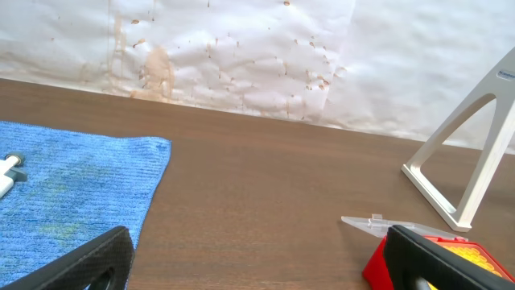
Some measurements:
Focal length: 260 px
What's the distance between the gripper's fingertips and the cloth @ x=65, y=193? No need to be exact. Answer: 12 inches.
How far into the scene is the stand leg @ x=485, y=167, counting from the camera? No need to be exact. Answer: 15 inches.
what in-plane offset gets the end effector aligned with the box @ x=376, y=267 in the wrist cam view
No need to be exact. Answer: Right by 5 inches and down by 6 inches.
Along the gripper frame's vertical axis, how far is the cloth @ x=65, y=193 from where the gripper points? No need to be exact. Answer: Down by 4 inches.
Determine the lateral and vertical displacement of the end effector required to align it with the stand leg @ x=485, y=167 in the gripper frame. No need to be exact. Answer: Right by 13 inches and down by 5 inches.
